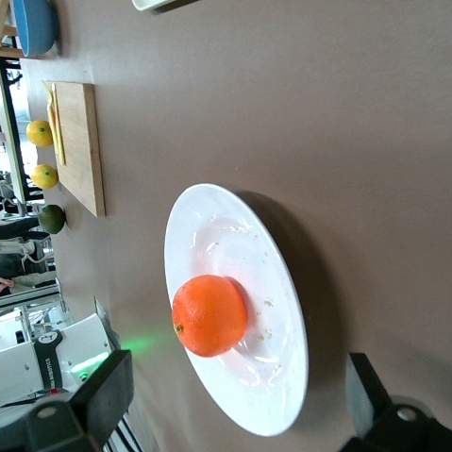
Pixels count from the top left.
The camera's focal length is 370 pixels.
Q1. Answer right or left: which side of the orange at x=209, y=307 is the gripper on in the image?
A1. right

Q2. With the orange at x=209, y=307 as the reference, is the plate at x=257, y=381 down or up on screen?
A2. down

